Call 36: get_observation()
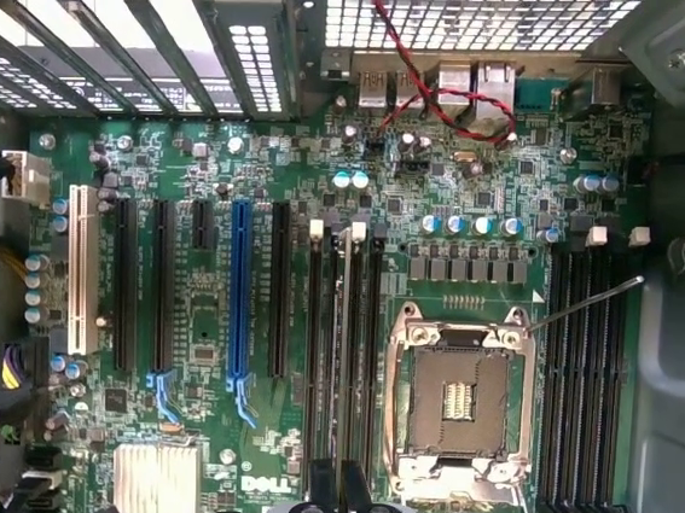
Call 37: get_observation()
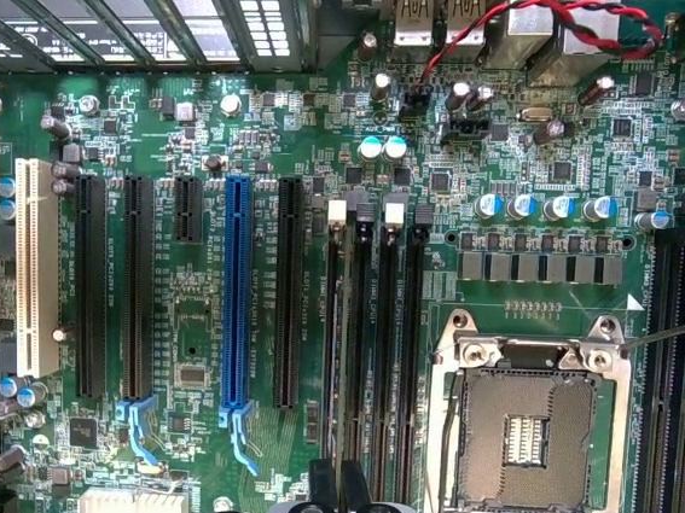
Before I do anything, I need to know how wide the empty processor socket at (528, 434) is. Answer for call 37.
4.9 cm

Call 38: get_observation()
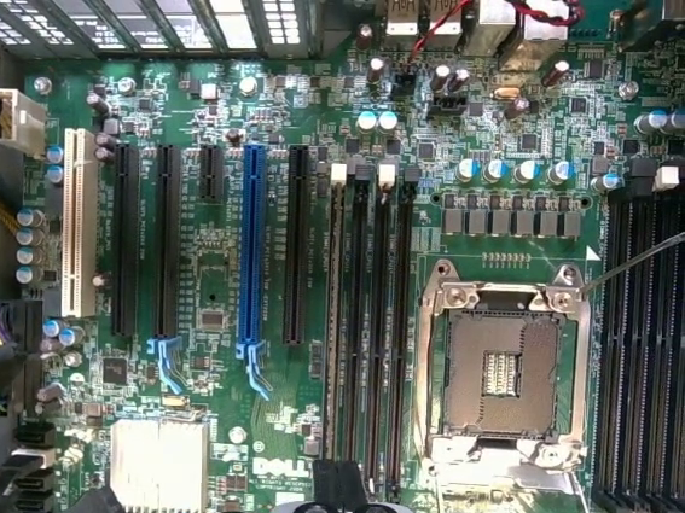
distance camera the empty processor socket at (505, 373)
21.9 cm

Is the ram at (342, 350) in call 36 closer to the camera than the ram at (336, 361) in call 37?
No

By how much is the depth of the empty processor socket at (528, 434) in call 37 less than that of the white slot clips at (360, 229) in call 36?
4.1 cm

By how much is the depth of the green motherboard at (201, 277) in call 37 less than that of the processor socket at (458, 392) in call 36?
5.4 cm

